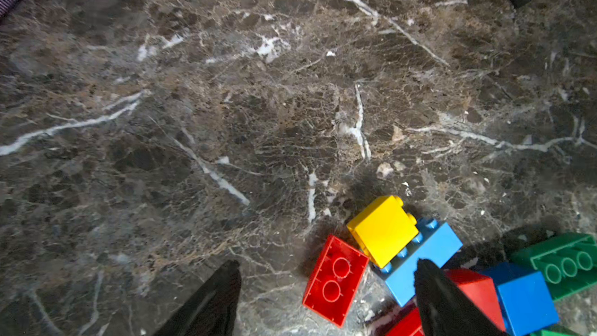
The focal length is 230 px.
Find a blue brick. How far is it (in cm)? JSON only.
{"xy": [525, 297], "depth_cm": 17.1}
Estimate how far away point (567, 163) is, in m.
0.236
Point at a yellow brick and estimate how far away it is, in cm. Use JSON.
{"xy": [383, 228], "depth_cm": 17.2}
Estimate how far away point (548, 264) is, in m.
0.189
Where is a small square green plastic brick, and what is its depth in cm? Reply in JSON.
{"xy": [569, 260], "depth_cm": 19.2}
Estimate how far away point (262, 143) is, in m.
0.211
